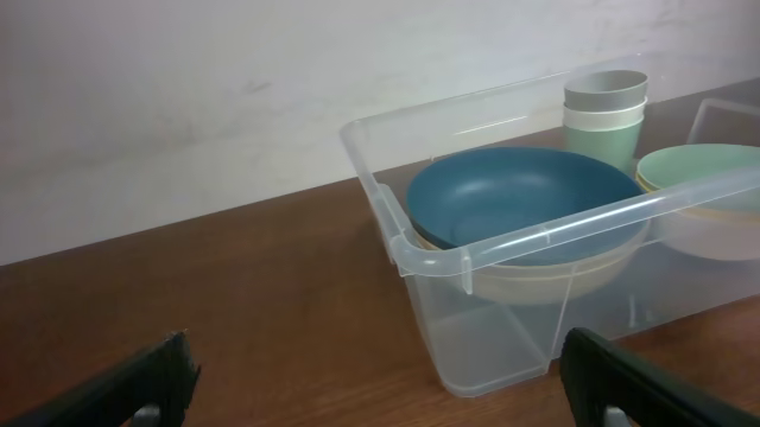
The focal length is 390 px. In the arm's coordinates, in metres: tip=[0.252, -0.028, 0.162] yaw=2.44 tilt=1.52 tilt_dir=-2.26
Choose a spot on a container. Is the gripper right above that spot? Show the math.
Container: at (410, 242)
Going straight down, the gripper lands: below the picture
Offset right in the picture ≈ 0.009 m
Offset up in the picture ≈ 0.104 m
Picture right, in the arm's axes = (cos(yaw), sin(yaw)) = (cos(2.44), sin(2.44)) = (-0.764, 0.645)
Picture up, in the arm's axes = (-sin(yaw), cos(yaw)) = (-0.645, -0.764)
Move = offset right × picture right + offset up × picture up = 0.009 × (-0.764, 0.645) + 0.104 × (-0.645, -0.764) = (-0.074, -0.074) m
Goal = tip + move = (0.252, -0.028) + (-0.074, -0.074) = (0.178, -0.102) m
Length of the move = √((-0.074)² + (-0.074)²) = 0.105 m
Lined up (within 0.02 m)? 0.105 ≥ 0.02, so no
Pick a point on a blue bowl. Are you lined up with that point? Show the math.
Blue bowl: at (523, 196)
Going straight down, the gripper lands: below the picture
Offset right in the picture ≈ 0.131 m
Offset up in the picture ≈ 0.306 m
Picture right, in the arm's axes = (cos(yaw), sin(yaw)) = (cos(2.44), sin(2.44)) = (-0.764, 0.645)
Picture up, in the arm's axes = (-sin(yaw), cos(yaw)) = (-0.645, -0.764)
Move = offset right × picture right + offset up × picture up = 0.131 × (-0.764, 0.645) + 0.306 × (-0.645, -0.764) = (-0.297, -0.149) m
Goal = tip + move = (0.252, -0.028) + (-0.297, -0.149) = (-0.045, -0.177) m
Length of the move = √((-0.297)² + (-0.149)²) = 0.332 m
Lined up (within 0.02 m)? 0.332 ≥ 0.02, so no
